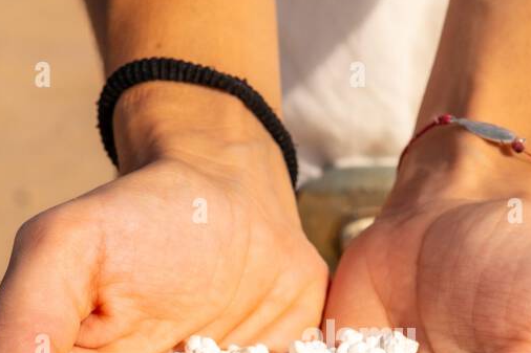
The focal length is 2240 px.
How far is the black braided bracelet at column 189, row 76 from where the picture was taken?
Approximately 70.3cm.
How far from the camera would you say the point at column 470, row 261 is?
Approximately 66.5cm.
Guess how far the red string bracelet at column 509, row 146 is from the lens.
Approximately 69.1cm.
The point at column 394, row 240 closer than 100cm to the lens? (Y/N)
Y.
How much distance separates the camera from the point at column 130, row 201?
Approximately 65.3cm.
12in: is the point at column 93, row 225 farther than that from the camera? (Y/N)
Y.
